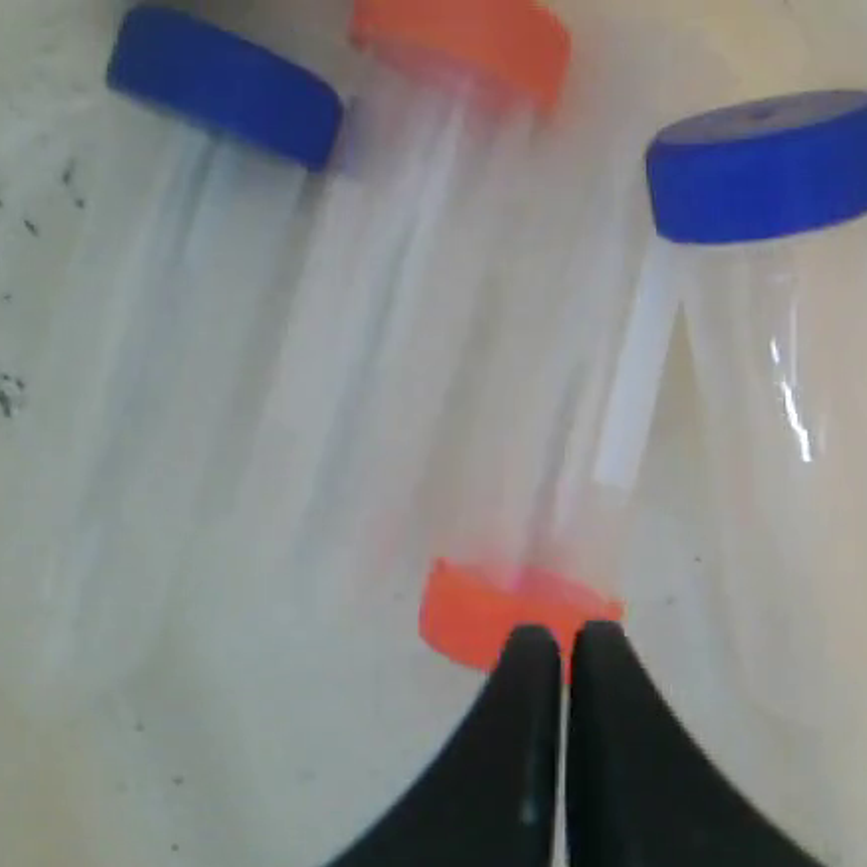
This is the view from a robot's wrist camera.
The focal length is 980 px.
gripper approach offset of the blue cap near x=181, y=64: 52 mm
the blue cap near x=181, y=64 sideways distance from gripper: left 56 mm
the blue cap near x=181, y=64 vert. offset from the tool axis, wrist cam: up 72 mm
